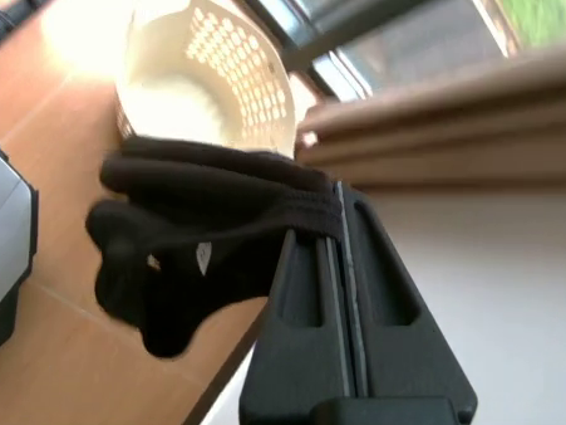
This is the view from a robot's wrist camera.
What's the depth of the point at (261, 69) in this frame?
1.059 metres.
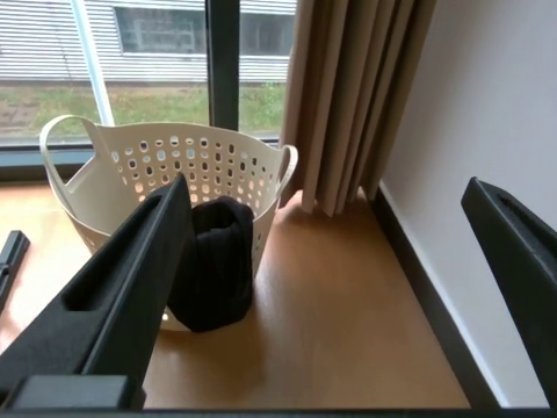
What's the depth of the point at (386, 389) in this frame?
0.787 metres.
